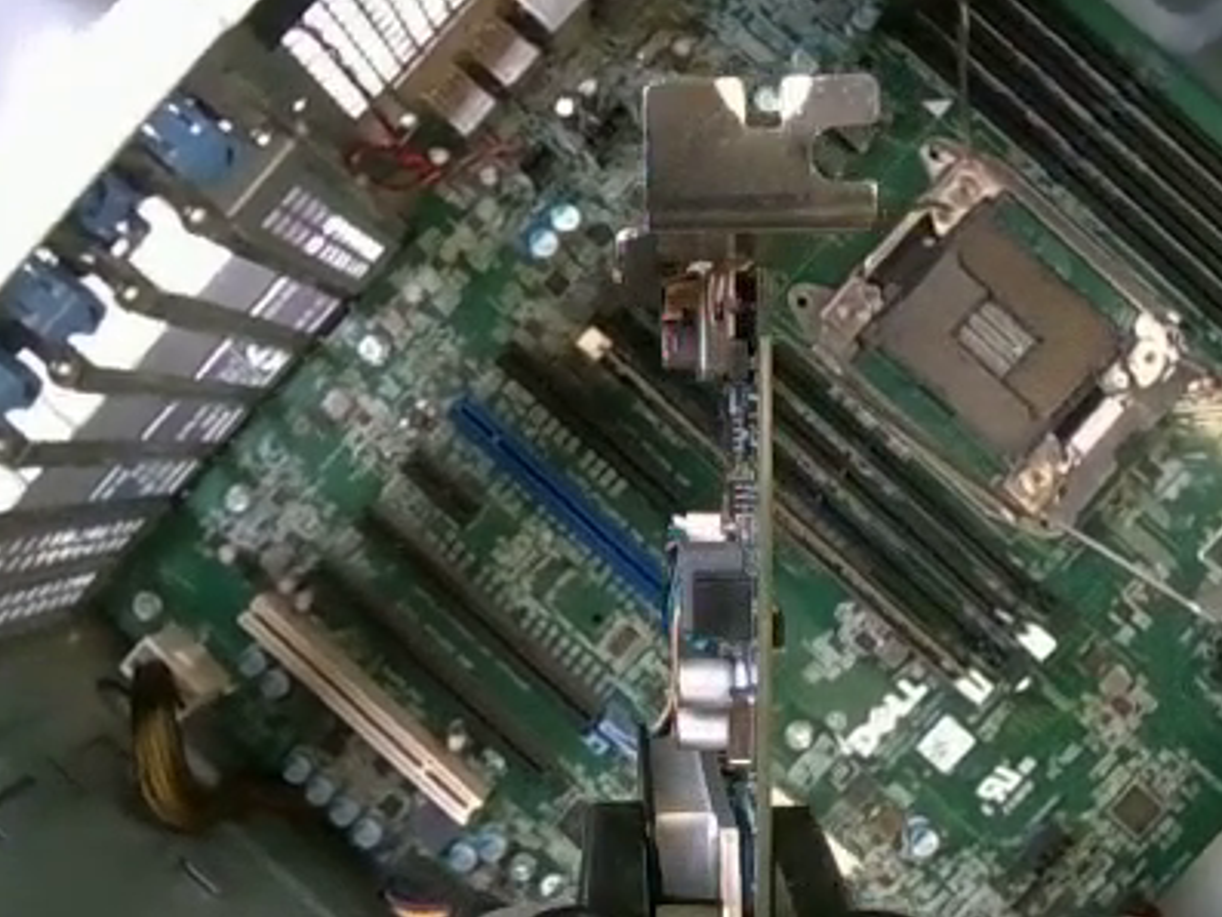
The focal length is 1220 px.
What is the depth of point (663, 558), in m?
0.344
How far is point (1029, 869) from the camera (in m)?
0.339
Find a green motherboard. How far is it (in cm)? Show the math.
Position in the image: (1032, 709)
Edges: (435, 188), (1210, 839)
Size in the image = √((1210 − 435)² + (839 − 188)²) = 1012 px
True size ≈ 28.7 cm
Depth = focal length × true size / size in the image = 1220 × 28.7 / 1012 = 34.6 cm
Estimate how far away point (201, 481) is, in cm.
35.2
